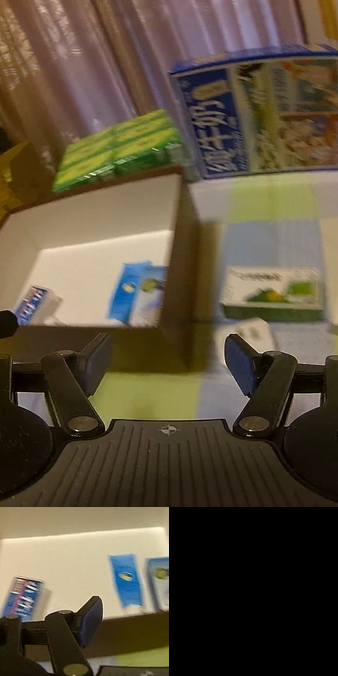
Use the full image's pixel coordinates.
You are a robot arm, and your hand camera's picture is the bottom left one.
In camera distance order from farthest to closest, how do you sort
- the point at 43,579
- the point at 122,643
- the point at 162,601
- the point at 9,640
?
1. the point at 43,579
2. the point at 162,601
3. the point at 122,643
4. the point at 9,640

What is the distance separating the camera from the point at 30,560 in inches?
16.93

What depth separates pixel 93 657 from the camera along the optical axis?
0.32 m

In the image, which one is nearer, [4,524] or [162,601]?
[162,601]

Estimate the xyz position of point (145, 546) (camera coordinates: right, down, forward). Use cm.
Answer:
(11.3, -8.3, 42.8)

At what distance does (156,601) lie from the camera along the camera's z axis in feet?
1.09

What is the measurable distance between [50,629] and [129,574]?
312 millimetres

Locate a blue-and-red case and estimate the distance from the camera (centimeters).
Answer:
[24,597], 35.0 centimeters

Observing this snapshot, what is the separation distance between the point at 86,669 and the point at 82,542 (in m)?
0.39

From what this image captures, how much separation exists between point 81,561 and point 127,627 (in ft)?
0.67

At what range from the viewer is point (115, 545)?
0.43m

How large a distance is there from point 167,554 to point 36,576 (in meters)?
0.24

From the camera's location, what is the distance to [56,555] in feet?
1.42

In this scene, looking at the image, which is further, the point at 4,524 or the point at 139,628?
the point at 4,524

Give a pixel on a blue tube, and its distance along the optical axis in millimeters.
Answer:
[126,584], 374 millimeters

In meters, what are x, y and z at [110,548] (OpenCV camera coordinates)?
(0.046, -0.079, 0.432)

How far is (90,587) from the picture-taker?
1.279 ft

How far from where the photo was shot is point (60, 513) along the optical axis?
41.3 cm

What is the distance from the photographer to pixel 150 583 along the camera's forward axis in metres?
0.36
